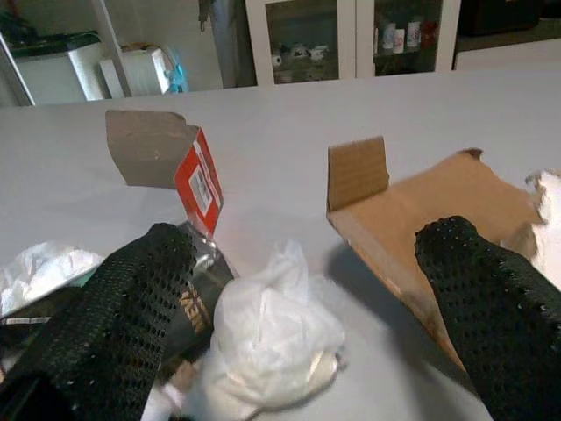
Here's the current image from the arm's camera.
The distance separating the crumpled white bag seen at 273,338 and point 3,243 is roughly 22 cm.
Seen from the camera, the crumpled white bag seen at 273,338 lies at a depth of 12 cm.
Point 152,124 appears at a camera distance of 25 cm.
Of point 3,243 and point 269,18, the one farther from the camera is point 269,18.
Point 344,205 is at a depth of 16 cm.
The range from the camera to point 110,223 is 25 cm.
In camera coordinates, point 544,208 has a depth of 12 cm.
The 3D distance between point 110,223 and point 269,18 comes to 105 cm.
